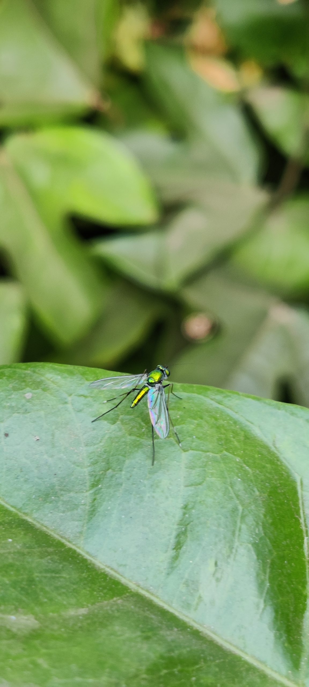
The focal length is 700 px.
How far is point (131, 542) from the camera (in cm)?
8.7
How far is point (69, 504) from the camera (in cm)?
8.8
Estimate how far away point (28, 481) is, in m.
0.088
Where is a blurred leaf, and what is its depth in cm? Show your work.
Location: (185, 238)
Edge pixels: (119, 270), (264, 195)
Size in the image = √((264 - 119)² + (270 - 195)²) = 163 px
Physical size ≈ 4.0 cm
Distance from the camera = focal length · physical size / size in the image = 700 · 4.0 / 163 = 17.2 cm
